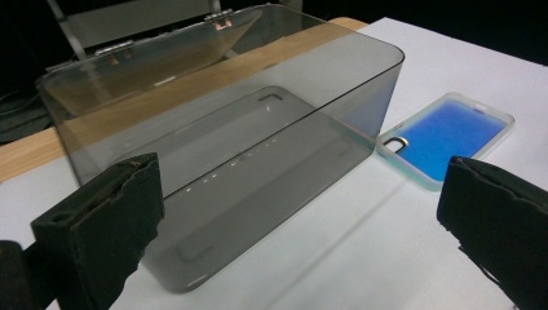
> From the camera's viewpoint, is the point at 197,138 closer in than the point at 326,144?
No
> How far is the point at 455,274 from where the picture was taken? Tell me briefly.
Close to 193mm.
> Give me the depth of the point at 316,22. Tell me briefly.
Somewhere near 268mm.
> When you look at this photo, can you tell me which of the two, the point at 88,14 or the point at 522,123, is positioned farther away from the camera that took it? Tell me briefly.
Looks like the point at 88,14.
> At what distance from the camera does the point at 142,162 appear? Answer in a sentence.
It's roughly 79mm from the lens.
> Tell me how far it is between the point at 142,162 and the point at 316,22. Answer in a sentence.
It's about 242mm.
